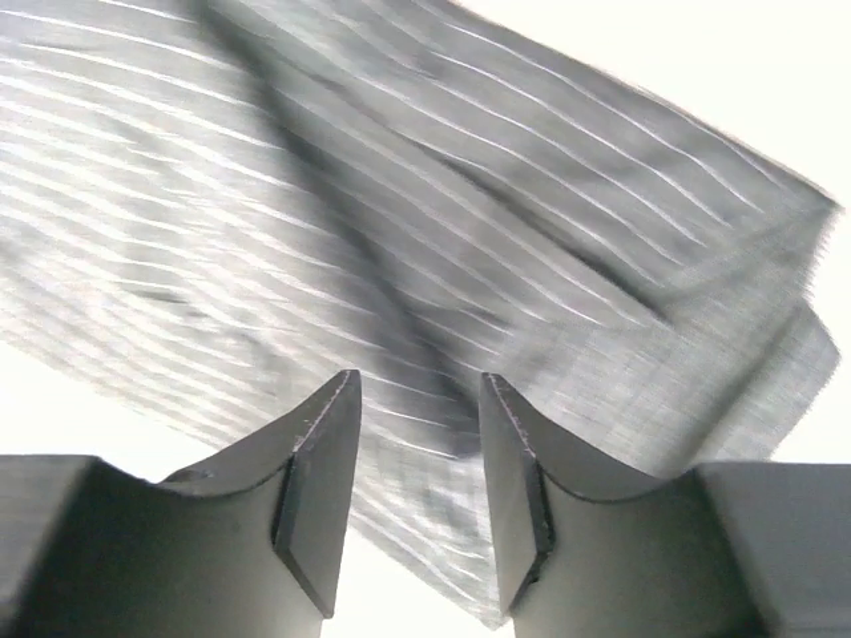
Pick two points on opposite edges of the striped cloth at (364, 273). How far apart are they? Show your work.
Physical span ~ 20.3 cm
Edges: (285, 410), (506, 31)
Span in the image = sqrt((506 - 285)**2 + (410 - 31)**2) = 439 px
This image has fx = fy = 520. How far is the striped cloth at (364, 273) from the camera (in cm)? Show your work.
Depth = focal length * physical span / span in the image = 520 * 20.3 / 439 = 24.0 cm
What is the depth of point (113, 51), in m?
0.232
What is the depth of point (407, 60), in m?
0.215
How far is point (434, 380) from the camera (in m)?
0.252
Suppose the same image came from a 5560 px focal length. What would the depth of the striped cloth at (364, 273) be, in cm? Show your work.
Depth = focal length * physical span / span in the image = 5560 * 20.3 / 439 = 257.1 cm
